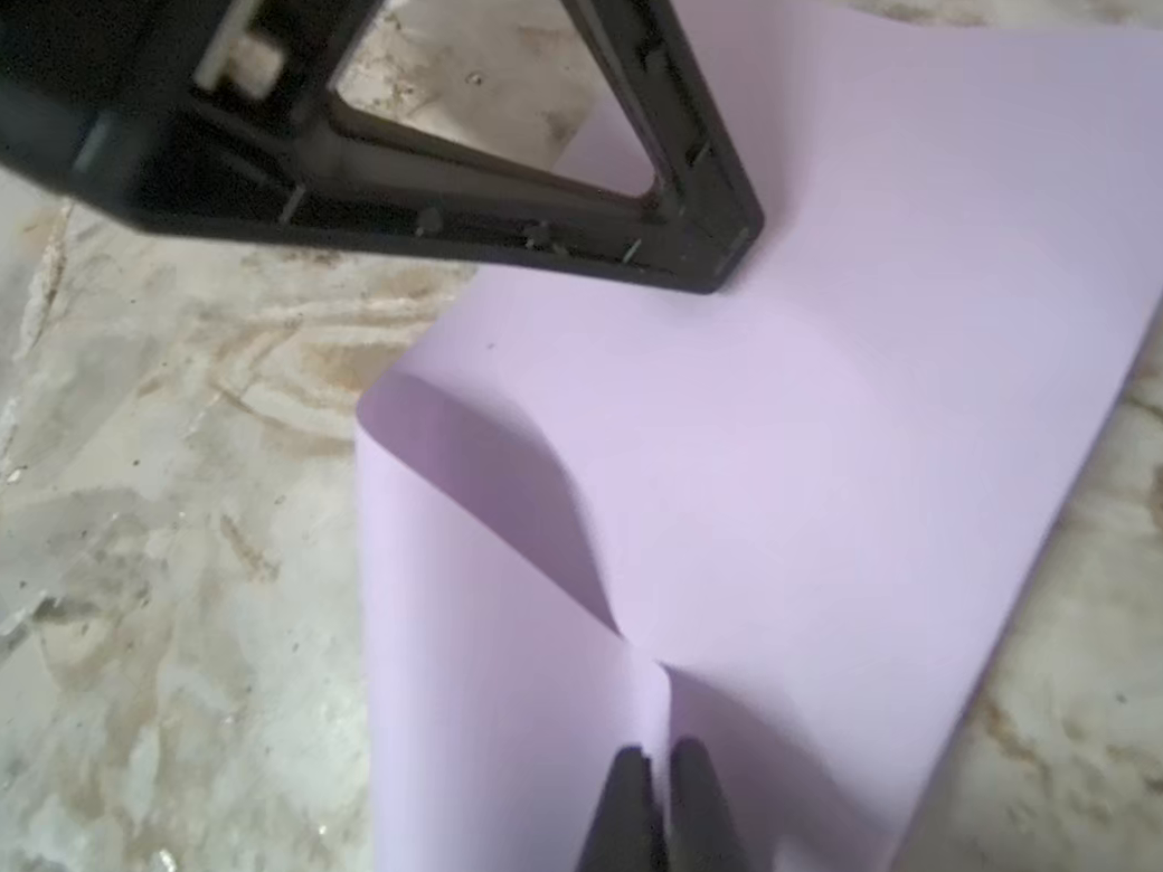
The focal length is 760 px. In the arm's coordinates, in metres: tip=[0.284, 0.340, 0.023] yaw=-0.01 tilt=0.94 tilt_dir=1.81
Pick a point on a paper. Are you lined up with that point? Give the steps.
Paper: pixel (824, 385)
Where the gripper would land if lowered straight down: (668, 781)
Offset right in the picture ≈ 0.025 m
Offset up in the picture ≈ 0.048 m
Picture right, in the arm's axes = (cos(yaw), sin(yaw)) = (cos(-0.01), sin(-0.01)) = (1.000, -0.010)
Picture up, in the arm's axes = (-sin(yaw), cos(yaw)) = (0.010, 1.000)
Move = offset right * picture right + offset up * picture up = 0.025 * (1.000, -0.010) + 0.048 * (0.010, 1.000) = (0.025, 0.048) m
Goal = tip + move = (0.284, 0.340) + (0.025, 0.048) = (0.309, 0.388) m
Length of the move = sqrt(0.025^2 + 0.048^2) = 0.054 m
Lined up (within 0.02 m)? 0.054 >= 0.02, so no
